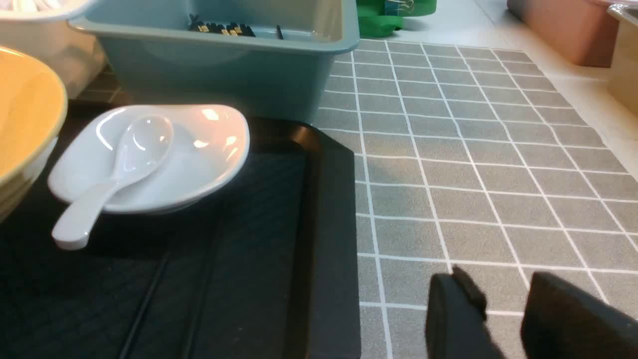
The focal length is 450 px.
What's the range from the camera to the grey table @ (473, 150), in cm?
44.1 centimetres

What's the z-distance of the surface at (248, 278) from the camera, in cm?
28.5 centimetres

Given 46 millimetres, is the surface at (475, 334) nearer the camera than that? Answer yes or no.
no

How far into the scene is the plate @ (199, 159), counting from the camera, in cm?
34.5 centimetres

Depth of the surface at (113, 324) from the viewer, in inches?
9.9 inches

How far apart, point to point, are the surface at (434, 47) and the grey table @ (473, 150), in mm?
266 millimetres

